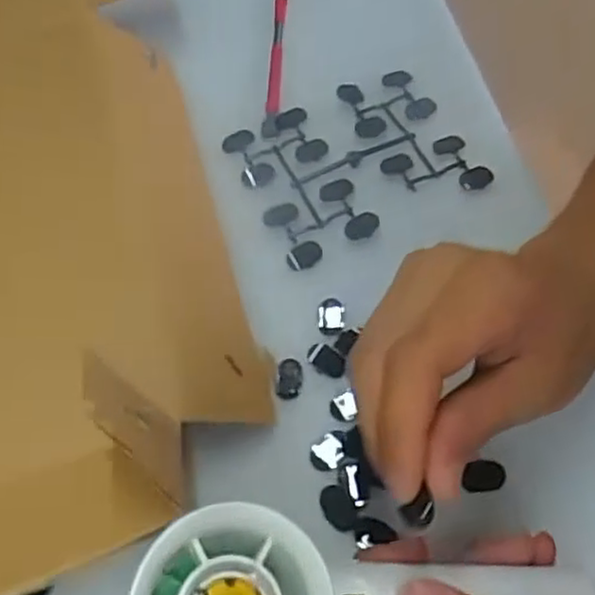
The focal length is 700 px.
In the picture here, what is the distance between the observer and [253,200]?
0.391 metres

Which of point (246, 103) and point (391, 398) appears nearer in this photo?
point (391, 398)

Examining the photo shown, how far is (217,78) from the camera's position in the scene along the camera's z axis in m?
0.497

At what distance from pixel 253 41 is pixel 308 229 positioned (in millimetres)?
183

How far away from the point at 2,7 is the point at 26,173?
0.100m

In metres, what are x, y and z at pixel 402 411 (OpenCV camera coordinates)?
(0.032, 0.034, 0.214)

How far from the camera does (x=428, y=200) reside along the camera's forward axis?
0.379 metres

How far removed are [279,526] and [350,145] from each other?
24.4 centimetres

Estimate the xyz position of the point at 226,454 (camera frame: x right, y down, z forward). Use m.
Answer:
(-0.031, 0.069, 0.319)

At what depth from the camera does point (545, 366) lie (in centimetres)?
23.5

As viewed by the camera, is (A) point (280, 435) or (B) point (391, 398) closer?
(B) point (391, 398)

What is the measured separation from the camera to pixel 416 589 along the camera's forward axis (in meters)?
0.217

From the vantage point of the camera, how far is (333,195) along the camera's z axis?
0.384 m

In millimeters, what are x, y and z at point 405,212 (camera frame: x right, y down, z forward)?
(59, -46, 378)

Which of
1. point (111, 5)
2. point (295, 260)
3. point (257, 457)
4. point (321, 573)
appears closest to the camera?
point (321, 573)

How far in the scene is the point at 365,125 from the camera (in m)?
0.402

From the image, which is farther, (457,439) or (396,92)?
(396,92)

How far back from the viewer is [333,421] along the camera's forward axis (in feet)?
1.072

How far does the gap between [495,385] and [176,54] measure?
1.104 feet

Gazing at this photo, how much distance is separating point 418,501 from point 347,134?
0.798 ft

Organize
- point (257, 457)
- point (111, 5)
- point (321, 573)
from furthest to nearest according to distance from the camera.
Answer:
point (111, 5) > point (257, 457) > point (321, 573)

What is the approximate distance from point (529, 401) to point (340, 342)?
12.4 centimetres

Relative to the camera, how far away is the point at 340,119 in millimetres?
410
